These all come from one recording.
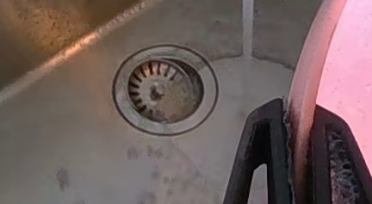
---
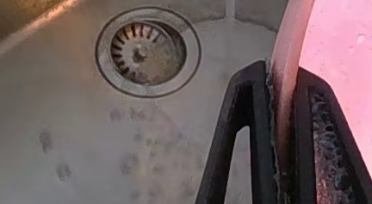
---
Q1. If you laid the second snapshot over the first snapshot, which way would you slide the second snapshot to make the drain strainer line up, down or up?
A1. Down.

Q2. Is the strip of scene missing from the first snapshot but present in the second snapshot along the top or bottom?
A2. Bottom.

